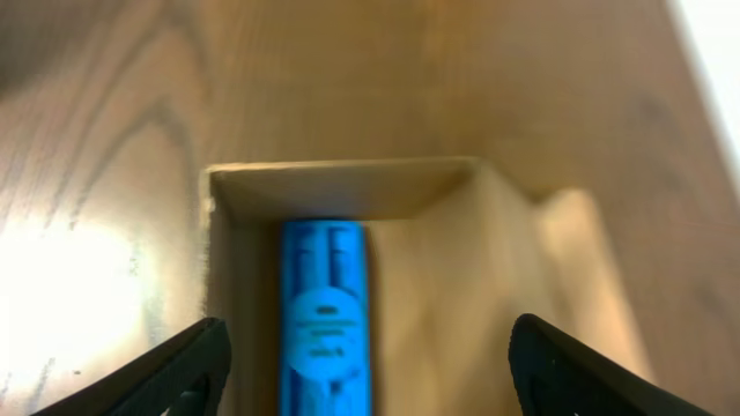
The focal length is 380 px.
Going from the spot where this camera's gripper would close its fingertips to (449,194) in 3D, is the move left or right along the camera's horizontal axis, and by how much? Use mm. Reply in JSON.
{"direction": "right", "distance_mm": 53}

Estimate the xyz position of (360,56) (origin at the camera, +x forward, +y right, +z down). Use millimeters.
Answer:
(328, -6, -132)

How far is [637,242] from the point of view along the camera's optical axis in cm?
33.5

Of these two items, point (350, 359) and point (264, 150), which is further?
point (264, 150)

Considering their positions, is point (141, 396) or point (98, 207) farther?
point (98, 207)

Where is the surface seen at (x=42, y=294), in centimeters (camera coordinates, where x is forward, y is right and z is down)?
(22.0, -19.2, 5.2)

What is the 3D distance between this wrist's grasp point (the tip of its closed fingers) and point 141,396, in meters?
0.050

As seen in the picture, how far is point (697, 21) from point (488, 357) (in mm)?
530

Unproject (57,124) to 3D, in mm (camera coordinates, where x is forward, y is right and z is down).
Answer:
(252, -210, -56)

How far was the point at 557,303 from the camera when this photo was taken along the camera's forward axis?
281 mm

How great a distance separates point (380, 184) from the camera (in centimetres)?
21.0

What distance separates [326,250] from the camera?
0.246 metres

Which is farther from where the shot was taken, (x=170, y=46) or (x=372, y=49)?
(x=372, y=49)

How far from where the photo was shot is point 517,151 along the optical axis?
33.5cm

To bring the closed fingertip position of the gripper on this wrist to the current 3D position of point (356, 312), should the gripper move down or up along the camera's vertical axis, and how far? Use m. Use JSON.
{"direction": "down", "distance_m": 0.030}

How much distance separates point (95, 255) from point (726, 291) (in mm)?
514

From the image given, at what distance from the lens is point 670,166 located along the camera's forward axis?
374 millimetres

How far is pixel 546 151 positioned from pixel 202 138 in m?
0.293

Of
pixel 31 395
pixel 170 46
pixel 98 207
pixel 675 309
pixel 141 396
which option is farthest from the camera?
pixel 675 309

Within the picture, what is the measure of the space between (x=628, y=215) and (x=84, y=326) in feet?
1.413

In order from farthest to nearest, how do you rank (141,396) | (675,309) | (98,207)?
(675,309), (98,207), (141,396)

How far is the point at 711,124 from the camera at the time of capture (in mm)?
409

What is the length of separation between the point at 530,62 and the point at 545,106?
0.050m

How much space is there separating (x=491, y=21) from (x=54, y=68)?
1.242 ft

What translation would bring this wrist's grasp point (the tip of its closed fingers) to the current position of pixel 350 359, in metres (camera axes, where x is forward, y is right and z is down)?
(0.127, -0.009, 0.056)

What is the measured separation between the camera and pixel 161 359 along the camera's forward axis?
0.069m

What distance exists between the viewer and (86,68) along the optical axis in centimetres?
26.9
